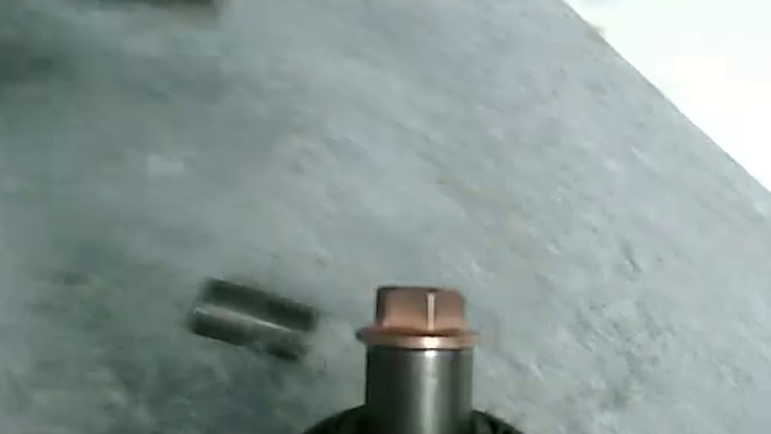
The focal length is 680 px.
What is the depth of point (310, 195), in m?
0.256
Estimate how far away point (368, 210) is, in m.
0.265
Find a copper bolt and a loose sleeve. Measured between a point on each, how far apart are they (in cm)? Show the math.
Copper bolt: pixel (420, 314), depth ≈ 11.8 cm
Loose sleeve: pixel (255, 320), depth ≈ 19.9 cm
Offset across the image ≈ 5.3 cm
Depth offset = 19.9 − 11.8 = 8.1 cm
Total distance = √(offset across the image² + depth offset²) = √(5.3² + 8.1²) = 9.7 cm
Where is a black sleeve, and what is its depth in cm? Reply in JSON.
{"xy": [417, 395], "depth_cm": 11.4}
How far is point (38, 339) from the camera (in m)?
0.181
